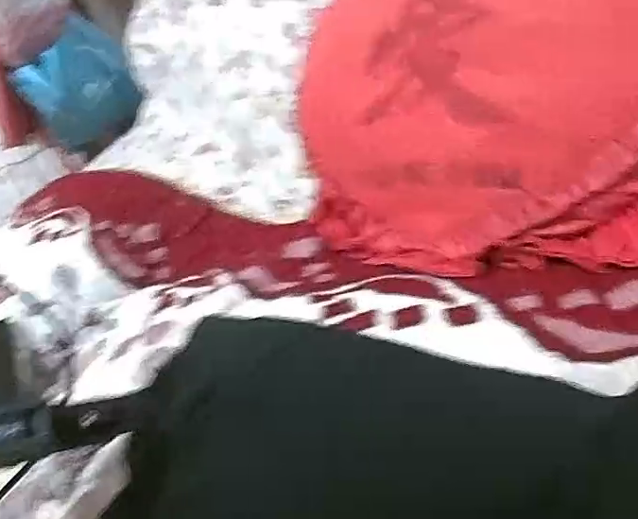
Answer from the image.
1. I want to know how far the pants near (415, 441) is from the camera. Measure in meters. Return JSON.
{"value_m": 0.202}
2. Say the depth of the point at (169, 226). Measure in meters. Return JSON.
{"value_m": 0.653}
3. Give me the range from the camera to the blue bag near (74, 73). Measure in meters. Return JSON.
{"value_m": 1.043}
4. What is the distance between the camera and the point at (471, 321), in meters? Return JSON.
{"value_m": 0.311}
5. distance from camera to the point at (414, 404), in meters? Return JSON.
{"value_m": 0.217}
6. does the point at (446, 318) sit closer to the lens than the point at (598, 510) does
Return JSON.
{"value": false}
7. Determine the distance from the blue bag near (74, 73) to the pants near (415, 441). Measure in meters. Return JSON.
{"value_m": 1.088}
